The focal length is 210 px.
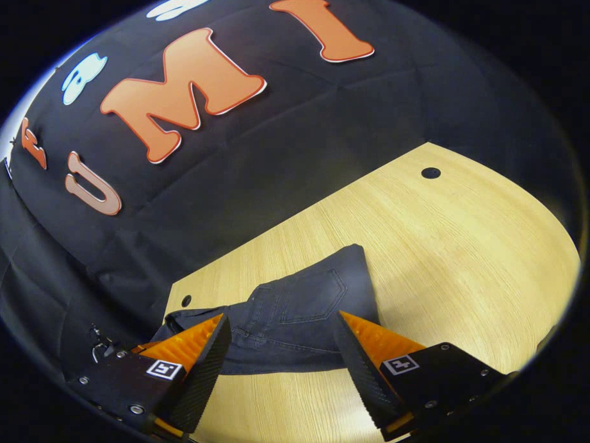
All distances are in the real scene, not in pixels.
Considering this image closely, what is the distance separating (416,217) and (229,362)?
517mm

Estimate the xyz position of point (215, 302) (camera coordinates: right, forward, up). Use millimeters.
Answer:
(-227, 519, -268)

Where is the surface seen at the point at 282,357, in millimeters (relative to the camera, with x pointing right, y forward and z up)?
(-14, 275, -259)

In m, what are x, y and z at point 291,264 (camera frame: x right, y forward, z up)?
(-0.008, 0.489, -0.118)

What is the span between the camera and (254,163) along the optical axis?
50.3 cm

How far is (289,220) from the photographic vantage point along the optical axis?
0.635 m

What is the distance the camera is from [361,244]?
421mm

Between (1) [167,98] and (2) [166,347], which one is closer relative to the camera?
(2) [166,347]

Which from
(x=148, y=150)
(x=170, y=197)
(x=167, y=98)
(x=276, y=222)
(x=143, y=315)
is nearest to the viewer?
(x=167, y=98)

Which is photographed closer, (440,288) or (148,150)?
(440,288)

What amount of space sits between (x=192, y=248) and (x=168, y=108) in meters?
0.535

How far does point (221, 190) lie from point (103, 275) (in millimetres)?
932

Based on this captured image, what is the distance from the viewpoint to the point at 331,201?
0.592 metres

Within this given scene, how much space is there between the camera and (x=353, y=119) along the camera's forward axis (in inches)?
17.90

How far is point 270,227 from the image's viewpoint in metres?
0.660

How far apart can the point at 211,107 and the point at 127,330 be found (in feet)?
4.711

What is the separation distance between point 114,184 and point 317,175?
2.019 ft

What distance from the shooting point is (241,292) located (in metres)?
0.501

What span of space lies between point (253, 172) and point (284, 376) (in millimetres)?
529

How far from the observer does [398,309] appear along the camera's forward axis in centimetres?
27.5

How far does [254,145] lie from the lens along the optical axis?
46.8cm

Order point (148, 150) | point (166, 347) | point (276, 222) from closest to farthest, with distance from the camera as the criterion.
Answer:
1. point (166, 347)
2. point (148, 150)
3. point (276, 222)

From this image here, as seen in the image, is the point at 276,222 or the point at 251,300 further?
the point at 276,222
